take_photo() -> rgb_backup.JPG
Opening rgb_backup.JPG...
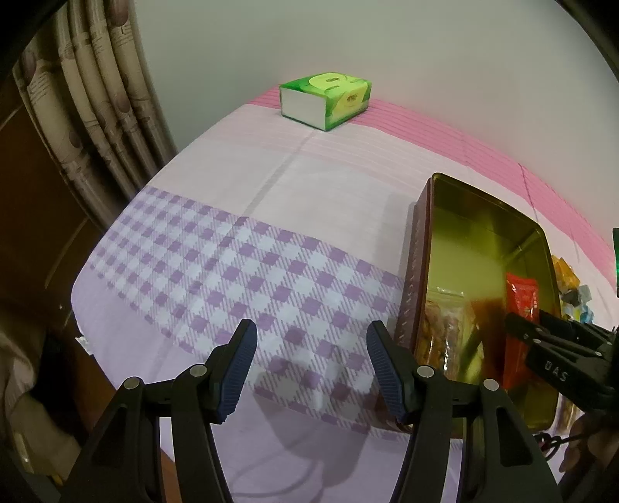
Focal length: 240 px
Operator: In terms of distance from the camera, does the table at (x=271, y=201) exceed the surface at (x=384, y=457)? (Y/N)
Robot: Y
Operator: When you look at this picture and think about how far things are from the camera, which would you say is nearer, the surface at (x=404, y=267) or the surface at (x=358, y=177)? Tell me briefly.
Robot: The surface at (x=404, y=267) is closer.
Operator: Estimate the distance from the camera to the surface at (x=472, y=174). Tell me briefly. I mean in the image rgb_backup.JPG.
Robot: 29.1 cm from the camera.
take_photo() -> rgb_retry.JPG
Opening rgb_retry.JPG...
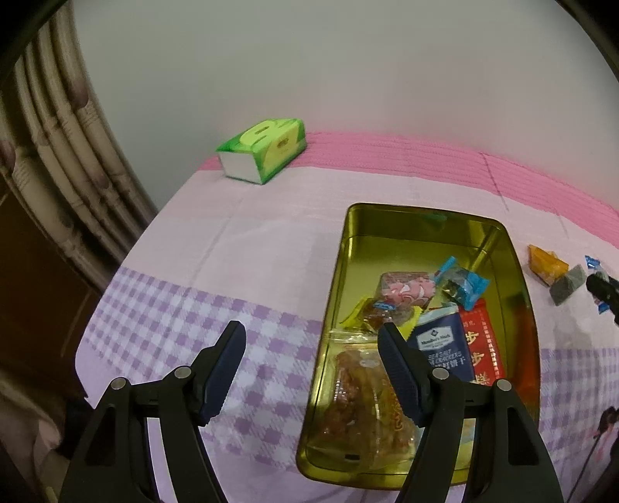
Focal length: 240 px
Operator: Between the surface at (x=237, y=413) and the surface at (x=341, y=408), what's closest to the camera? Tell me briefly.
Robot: The closer one is the surface at (x=341, y=408).
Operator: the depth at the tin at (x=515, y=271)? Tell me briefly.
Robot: I'd say 16.1 cm.
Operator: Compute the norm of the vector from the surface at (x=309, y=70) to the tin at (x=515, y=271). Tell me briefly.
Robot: Looks like 45.3 cm.
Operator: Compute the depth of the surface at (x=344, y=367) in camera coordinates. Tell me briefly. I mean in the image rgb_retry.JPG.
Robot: 14.8 cm or so.
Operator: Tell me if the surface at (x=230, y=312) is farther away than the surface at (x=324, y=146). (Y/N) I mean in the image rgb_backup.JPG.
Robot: N
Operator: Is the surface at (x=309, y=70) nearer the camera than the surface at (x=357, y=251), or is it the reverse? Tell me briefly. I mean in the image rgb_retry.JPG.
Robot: It's the surface at (x=357, y=251).
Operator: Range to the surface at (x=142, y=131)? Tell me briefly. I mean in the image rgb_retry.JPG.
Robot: Roughly 53.3 cm.
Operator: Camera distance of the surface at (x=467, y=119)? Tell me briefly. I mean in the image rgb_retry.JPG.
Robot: Maybe 31.4 cm.
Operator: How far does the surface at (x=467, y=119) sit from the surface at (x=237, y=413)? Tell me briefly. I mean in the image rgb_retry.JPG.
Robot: My estimate is 55.0 cm.
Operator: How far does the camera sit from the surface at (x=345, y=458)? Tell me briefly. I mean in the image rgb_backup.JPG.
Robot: It's roughly 12.9 cm from the lens.
